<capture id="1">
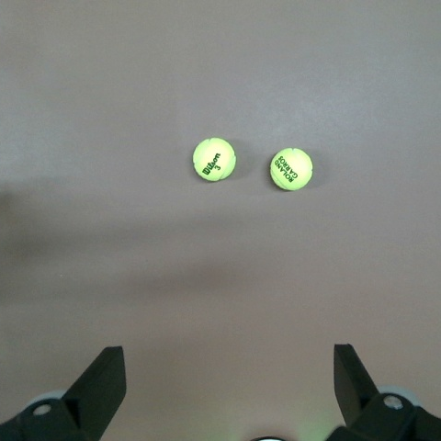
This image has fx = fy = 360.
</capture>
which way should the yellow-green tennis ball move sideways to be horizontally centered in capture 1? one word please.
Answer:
left
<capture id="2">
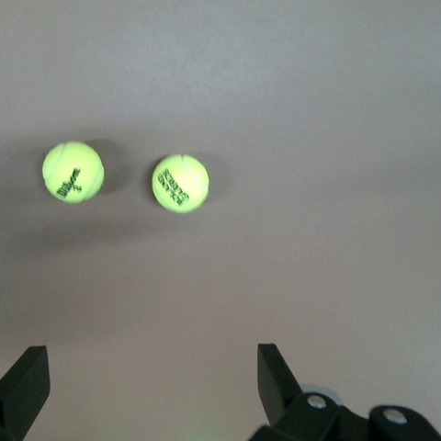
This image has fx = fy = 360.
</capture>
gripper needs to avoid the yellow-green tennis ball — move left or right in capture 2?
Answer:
right
